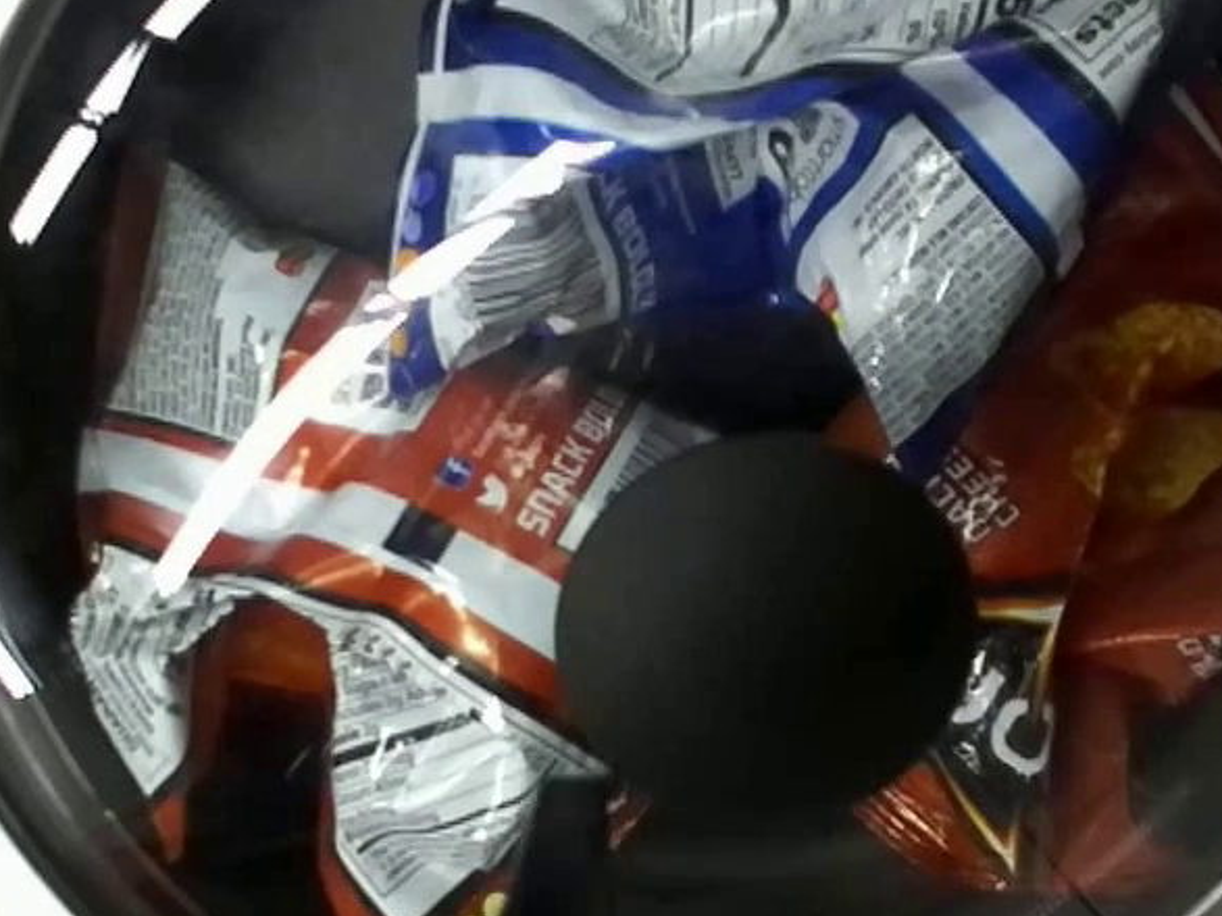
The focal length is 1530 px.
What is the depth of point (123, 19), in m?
0.252
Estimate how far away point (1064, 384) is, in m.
0.277
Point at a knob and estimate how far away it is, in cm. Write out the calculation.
Location: (762, 625)
Edge pixels: (556, 650), (975, 616)
Size in pixels = sqrt((975 - 556)**2 + (650 - 616)**2) = 420 px
Actual size ~ 6.1 cm
Distance = focal length * actual size / size in pixels = 1530 * 6.1 / 420 = 22.2 cm
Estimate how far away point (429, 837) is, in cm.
28.6
